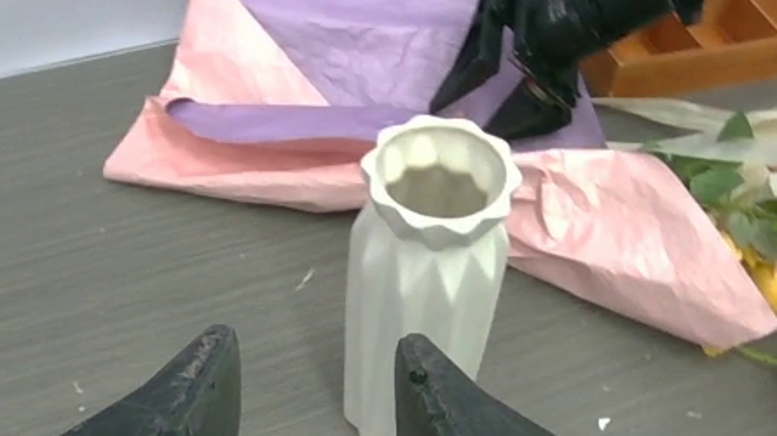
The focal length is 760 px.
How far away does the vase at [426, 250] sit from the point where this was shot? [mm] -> 339 millimeters
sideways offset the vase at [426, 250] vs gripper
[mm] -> right 48 millimeters
